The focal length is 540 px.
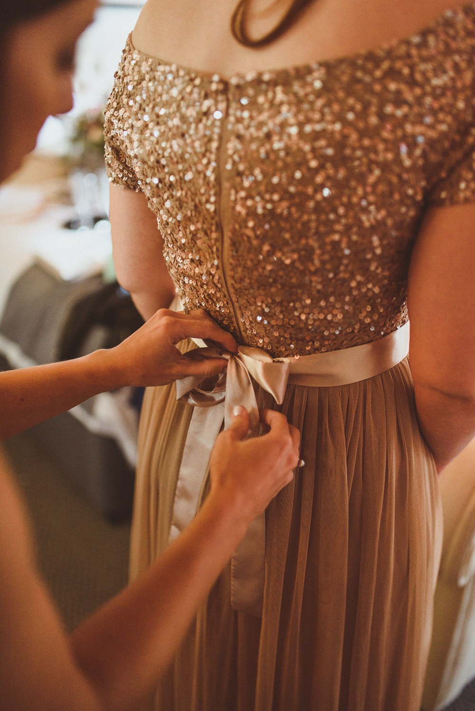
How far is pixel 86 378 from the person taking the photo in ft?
2.59

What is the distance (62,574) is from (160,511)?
40.6 inches

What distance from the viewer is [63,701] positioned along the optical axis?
424 mm

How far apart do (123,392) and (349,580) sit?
117cm

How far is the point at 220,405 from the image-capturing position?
0.83 metres

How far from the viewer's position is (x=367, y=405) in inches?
30.8

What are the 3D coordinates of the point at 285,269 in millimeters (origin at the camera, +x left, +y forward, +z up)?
(-56, 629, 100)

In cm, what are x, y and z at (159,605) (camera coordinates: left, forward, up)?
(7, 51, -23)

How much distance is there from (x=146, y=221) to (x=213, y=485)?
440 millimetres

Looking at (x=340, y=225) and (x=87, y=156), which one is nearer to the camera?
(x=340, y=225)

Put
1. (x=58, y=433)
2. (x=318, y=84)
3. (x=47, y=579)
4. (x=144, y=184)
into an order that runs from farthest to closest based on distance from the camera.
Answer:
1. (x=58, y=433)
2. (x=47, y=579)
3. (x=144, y=184)
4. (x=318, y=84)

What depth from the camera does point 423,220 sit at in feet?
1.97

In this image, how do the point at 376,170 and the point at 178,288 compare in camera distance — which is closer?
the point at 376,170

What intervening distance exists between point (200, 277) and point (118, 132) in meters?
0.22

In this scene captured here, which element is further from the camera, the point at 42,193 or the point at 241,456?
the point at 42,193

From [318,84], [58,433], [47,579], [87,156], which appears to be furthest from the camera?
[87,156]

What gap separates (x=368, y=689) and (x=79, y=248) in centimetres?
199

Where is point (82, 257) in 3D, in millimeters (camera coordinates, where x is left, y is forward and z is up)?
(649, 2262, 413)

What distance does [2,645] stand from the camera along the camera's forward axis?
408mm

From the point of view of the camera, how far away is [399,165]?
550 mm

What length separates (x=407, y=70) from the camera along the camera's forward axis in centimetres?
53

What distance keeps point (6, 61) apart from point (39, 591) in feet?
1.44

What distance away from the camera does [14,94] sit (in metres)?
0.47
